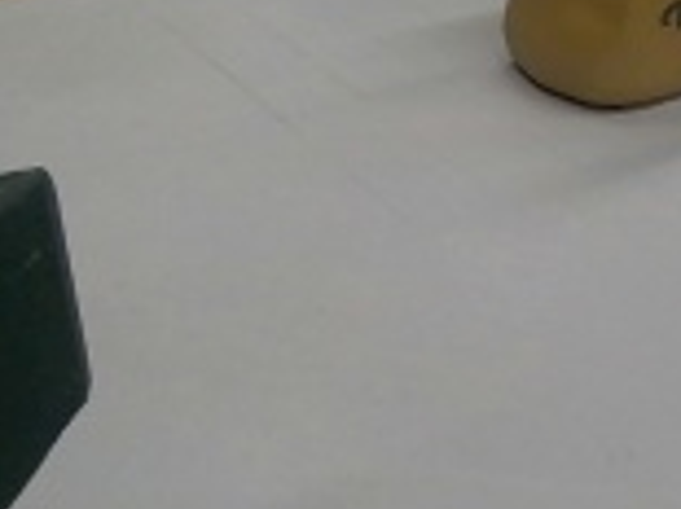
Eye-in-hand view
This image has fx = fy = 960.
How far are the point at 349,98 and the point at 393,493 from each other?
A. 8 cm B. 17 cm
B
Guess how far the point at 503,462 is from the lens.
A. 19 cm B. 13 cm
A
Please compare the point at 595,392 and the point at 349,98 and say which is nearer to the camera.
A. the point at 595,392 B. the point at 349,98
A
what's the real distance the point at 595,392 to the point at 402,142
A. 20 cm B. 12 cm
B
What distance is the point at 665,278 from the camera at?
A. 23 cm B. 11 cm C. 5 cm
A
